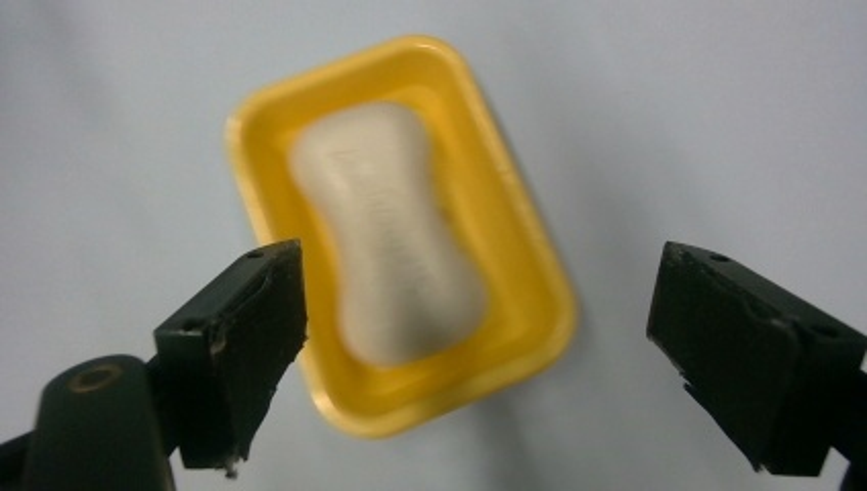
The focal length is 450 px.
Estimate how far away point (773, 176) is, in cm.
19.4
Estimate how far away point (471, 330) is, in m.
0.149
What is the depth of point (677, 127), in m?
0.198
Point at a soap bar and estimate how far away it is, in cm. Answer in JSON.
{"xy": [395, 238], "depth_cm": 14.7}
